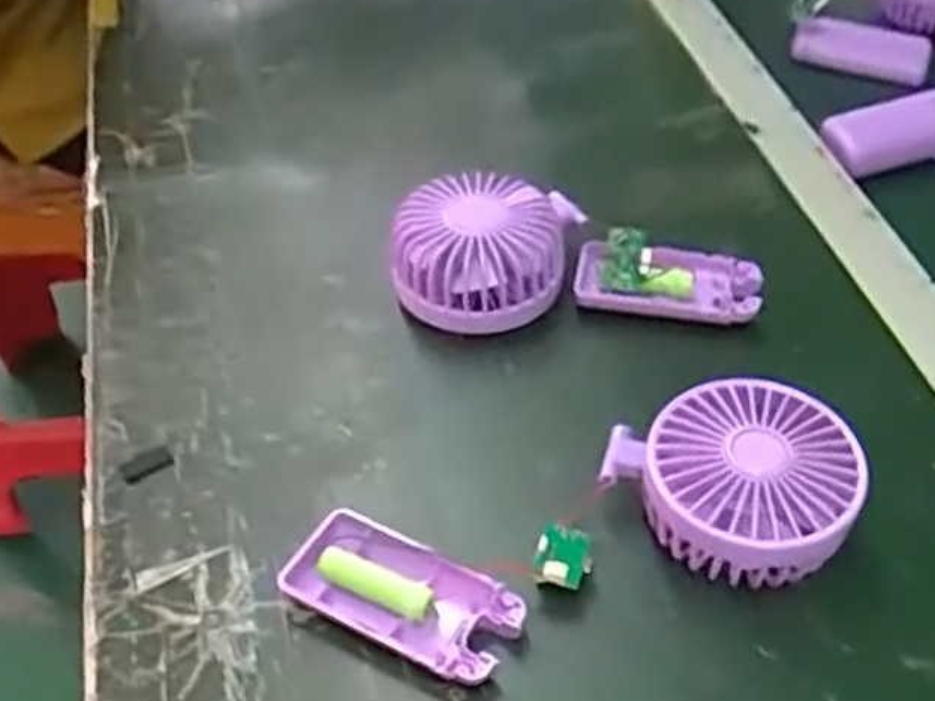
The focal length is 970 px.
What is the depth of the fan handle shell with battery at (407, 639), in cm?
38.7
